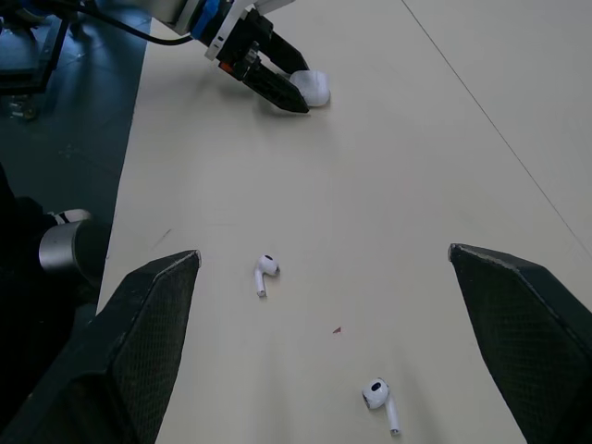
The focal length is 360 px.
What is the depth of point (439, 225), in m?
0.301
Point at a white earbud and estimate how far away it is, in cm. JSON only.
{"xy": [268, 265], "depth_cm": 26.1}
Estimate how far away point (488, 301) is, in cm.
8.5
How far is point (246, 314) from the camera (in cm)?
24.9
